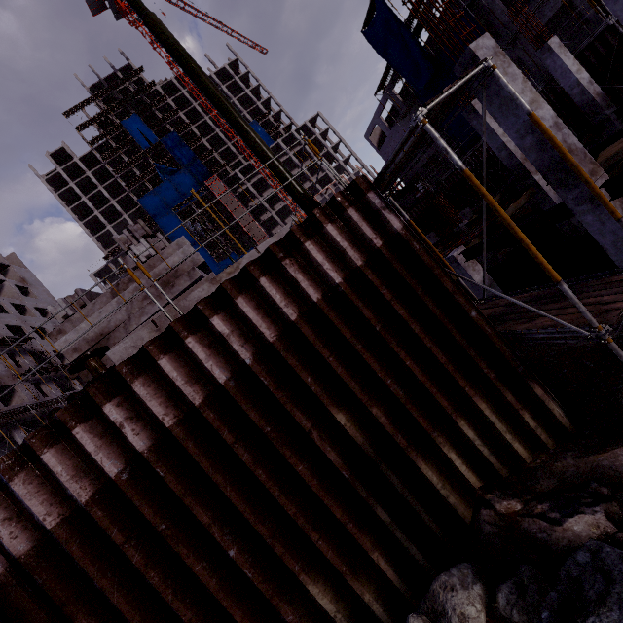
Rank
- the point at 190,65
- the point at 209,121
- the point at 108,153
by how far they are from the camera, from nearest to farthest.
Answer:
the point at 190,65 < the point at 108,153 < the point at 209,121

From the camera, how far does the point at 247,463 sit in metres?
4.82

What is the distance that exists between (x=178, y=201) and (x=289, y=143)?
29293mm

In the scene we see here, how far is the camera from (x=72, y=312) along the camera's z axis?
7.57m

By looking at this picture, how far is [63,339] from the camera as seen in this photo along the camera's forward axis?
24.6ft

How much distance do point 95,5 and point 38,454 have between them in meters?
85.8

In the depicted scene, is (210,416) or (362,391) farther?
(362,391)

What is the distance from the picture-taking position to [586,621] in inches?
125

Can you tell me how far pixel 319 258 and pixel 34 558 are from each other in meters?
5.96

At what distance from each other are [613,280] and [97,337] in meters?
10.5

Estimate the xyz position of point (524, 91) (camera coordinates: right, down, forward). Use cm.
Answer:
(462, -479, 676)

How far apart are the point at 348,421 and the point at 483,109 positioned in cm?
561

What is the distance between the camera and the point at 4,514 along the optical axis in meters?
4.35

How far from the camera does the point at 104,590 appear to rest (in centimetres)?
437

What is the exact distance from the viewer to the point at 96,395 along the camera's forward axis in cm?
462

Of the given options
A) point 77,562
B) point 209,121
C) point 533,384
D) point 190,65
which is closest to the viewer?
point 77,562

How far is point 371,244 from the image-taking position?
5547 millimetres

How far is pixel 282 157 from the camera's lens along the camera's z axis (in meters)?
73.2

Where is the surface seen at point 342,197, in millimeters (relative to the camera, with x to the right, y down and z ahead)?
(543, -2027, 5520)

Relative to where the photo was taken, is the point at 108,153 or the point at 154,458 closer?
the point at 154,458

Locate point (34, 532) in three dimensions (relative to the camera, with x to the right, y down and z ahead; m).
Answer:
(-3.94, 3.15, 4.43)

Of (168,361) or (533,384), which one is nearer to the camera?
(168,361)

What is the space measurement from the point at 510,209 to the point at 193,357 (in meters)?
13.4
